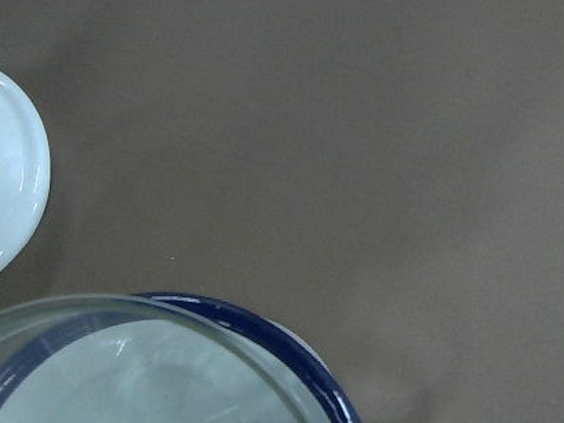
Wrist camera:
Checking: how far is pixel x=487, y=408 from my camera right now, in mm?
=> 244 millimetres
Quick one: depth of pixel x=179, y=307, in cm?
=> 20.1 centimetres
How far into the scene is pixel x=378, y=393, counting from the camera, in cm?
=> 25.0 centimetres
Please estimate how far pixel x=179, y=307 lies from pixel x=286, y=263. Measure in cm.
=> 6.9 centimetres
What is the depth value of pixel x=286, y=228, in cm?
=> 26.4 centimetres
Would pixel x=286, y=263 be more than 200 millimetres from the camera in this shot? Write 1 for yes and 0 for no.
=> 1
